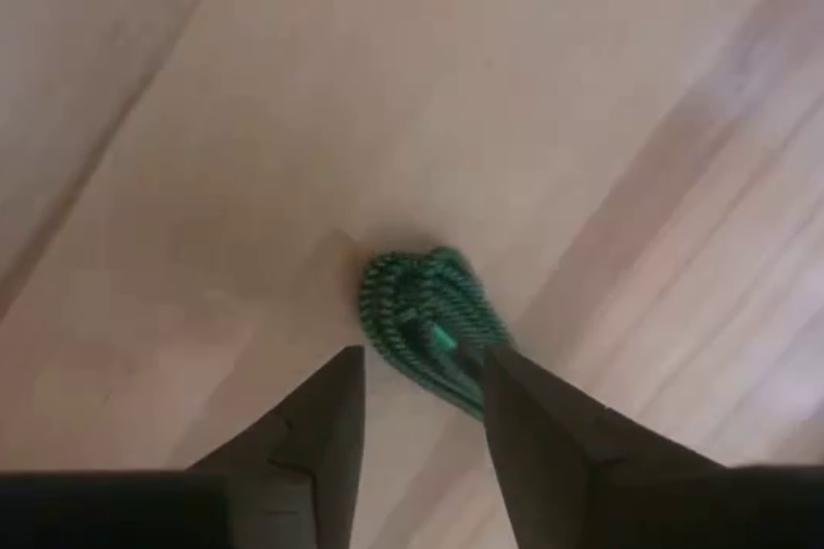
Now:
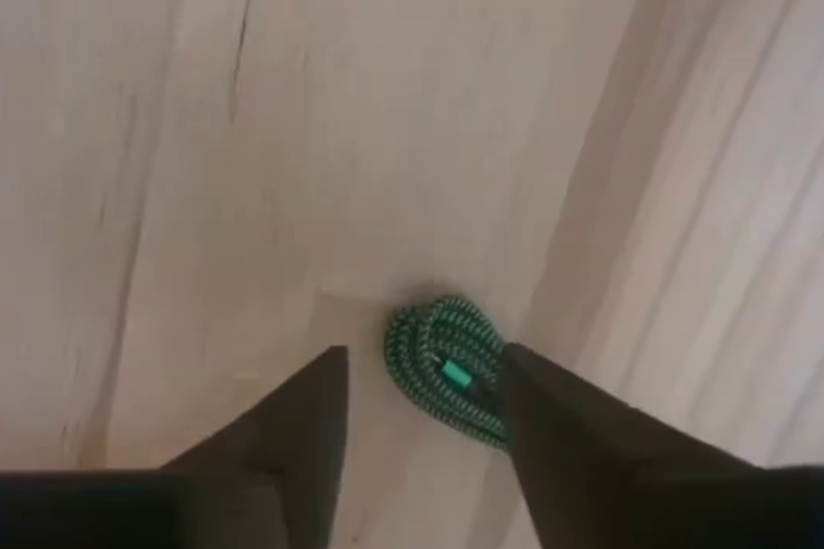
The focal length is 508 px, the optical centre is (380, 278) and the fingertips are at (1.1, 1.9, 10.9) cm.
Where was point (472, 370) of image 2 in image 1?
[457, 332]
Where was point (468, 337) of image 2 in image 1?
[454, 291]
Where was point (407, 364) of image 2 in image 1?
[389, 321]
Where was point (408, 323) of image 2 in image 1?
[391, 273]
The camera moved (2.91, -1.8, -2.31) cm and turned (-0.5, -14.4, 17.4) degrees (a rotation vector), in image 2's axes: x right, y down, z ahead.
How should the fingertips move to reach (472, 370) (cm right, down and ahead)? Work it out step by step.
Match in image 1: (457, 332)
Lens distortion: small
With the camera's turn undone = (457, 332) rotated by (0.5, 14.4, -17.4) degrees = (607, 284)
Shift in x = 607 - 472 = 135 px
Pixels from centre = 607 - 380 = 227 px
Depth = (focal length * move right - pixels from centre * move ahead) / shift = (508 * 2.91 - 227 * (-2.31)) / 135 = (1478.28 - (-524.37)) / 135 = 2002.65 / 135 = 14.8 cm
Right of the camera = (x - centre x) * depth / focal length = (472 - 380) * 14.8 / 508 = 2.7 cm
Down from the camera = (y - centre y) * depth / focal length = (370 - 278) * 14.8 / 508 = 2.7 cm
From the fingertips = (right, down, depth) - fingertips = (2.7, 2.7, 14.8) - (1.1, 1.9, 10.9) = (1.6, 0.8, 3.9) cm
If I closed now, would that point be between the fingertips? no
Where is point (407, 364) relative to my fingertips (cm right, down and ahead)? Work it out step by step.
Match in image 1: (389, 321)
Lens distortion: small
With the camera's turn undone = (389, 321) rotated by (0.5, 14.4, -17.4) degrees = (531, 294)
Shift in x = 531 - 407 = 124 px
Pixels from centre = 531 - 380 = 151 px
Depth = (focal length * move right - pixels from centre * move ahead) / shift = (508 * 2.91 - 151 * (-2.31)) / 124 = (1478.28 - (-348.81)) / 124 = 1827.09 / 124 = 14.7 cm
Right of the camera = (x - centre x) * depth / focal length = (407 - 380) * 14.7 / 508 = 0.8 cm
Down from the camera = (y - centre y) * depth / focal length = (364 - 278) * 14.7 / 508 = 2.5 cm
From the fingertips = (right, down, depth) - fingertips = (0.8, 2.5, 14.7) - (1.1, 1.9, 10.9) = (-0.3, 0.6, 3.8) cm
If I closed now, would that point be between the fingertips? no
